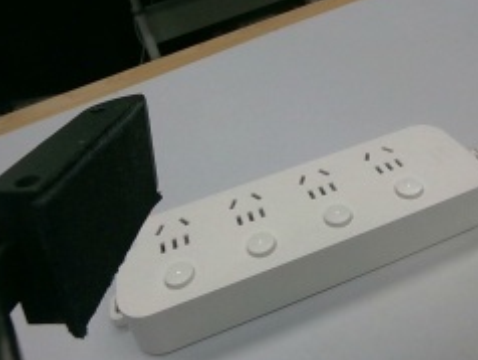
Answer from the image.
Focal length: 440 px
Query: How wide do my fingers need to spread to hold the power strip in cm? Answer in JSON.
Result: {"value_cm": 7.4}
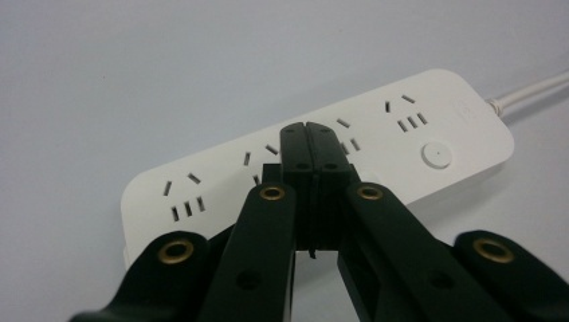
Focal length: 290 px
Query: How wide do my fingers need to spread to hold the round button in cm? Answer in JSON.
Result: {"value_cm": 1.5}
